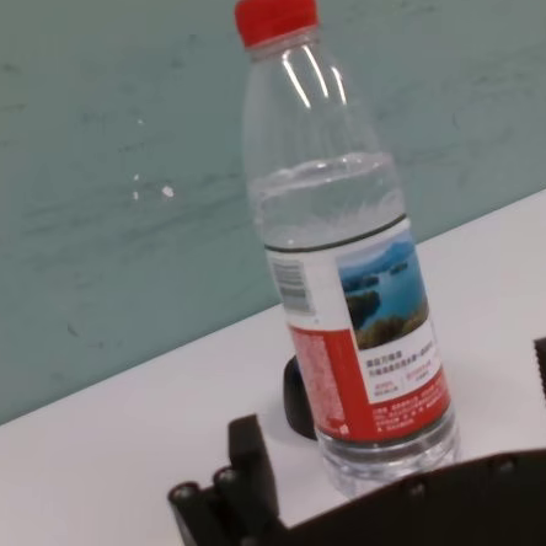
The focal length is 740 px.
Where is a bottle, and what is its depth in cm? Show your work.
Location: (332, 226)
Edge pixels: (267, 254), (405, 214)
Span in pixels = sqrt((405 - 267)^2 + (254 - 214)^2) = 144 px
Actual span ≈ 5.8 cm
Distance from the camera = focal length * actual span / span in pixels = 740 * 5.8 / 144 = 29.8 cm
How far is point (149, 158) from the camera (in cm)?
57.2
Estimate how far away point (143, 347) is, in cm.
58.8
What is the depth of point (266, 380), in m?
0.50
